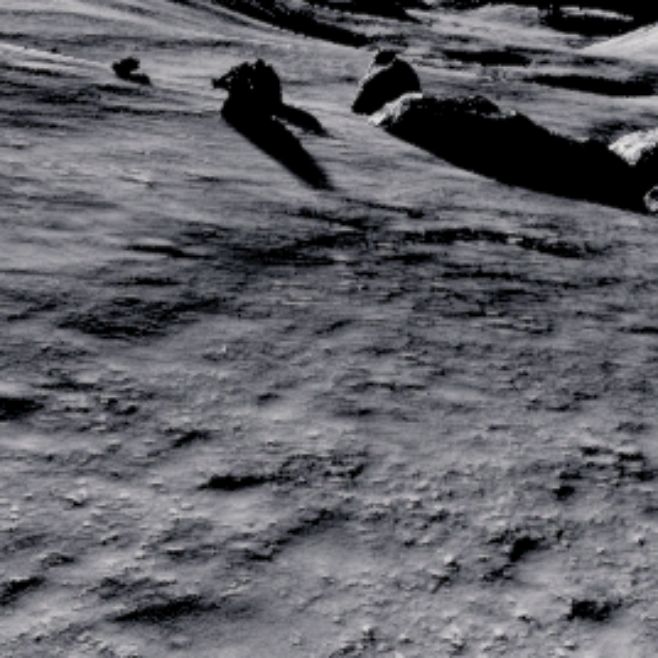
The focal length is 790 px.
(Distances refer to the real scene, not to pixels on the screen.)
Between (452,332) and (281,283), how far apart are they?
131 inches

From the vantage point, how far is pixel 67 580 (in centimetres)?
755

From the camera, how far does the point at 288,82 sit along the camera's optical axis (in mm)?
70164

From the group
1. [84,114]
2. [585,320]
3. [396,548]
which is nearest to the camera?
[396,548]

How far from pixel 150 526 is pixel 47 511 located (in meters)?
1.02

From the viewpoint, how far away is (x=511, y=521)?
28.7ft

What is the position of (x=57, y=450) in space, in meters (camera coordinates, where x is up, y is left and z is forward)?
(-1.33, 2.92, 9.41)

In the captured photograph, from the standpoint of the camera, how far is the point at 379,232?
17.9m

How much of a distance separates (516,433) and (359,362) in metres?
2.74

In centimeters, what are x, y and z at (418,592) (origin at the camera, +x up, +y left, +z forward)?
(-255, -91, 764)

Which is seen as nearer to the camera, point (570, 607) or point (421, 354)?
point (570, 607)

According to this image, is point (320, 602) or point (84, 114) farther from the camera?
point (84, 114)

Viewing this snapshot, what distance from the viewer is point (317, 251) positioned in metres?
16.3

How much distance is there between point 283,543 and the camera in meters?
8.18

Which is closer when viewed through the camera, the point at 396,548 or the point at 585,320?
the point at 396,548

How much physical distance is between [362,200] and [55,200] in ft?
22.9

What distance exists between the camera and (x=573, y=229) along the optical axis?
20.1 metres

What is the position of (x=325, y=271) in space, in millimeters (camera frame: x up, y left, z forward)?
(1134, -27, 15332)

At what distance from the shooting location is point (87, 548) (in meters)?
7.95

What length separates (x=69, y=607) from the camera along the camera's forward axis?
726 centimetres

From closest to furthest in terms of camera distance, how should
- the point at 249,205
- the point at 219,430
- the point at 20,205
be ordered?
the point at 219,430 → the point at 20,205 → the point at 249,205

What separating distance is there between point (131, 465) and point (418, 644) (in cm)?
390

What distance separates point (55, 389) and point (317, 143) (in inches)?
628
